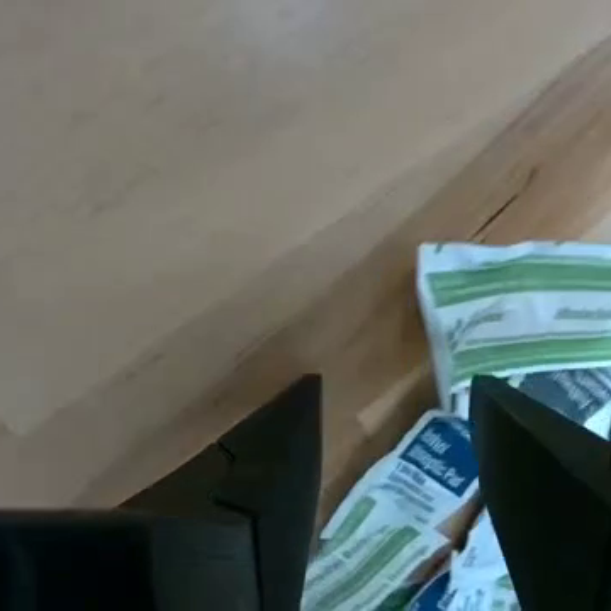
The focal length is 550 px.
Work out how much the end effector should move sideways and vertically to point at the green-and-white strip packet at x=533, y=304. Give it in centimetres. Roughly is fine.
Right 3 centimetres / up 1 centimetre.
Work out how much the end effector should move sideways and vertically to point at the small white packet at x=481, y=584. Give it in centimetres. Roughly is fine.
Right 3 centimetres / down 9 centimetres.
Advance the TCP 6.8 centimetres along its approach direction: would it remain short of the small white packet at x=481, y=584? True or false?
False.
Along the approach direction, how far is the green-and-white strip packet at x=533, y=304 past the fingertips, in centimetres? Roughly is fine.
3 centimetres.
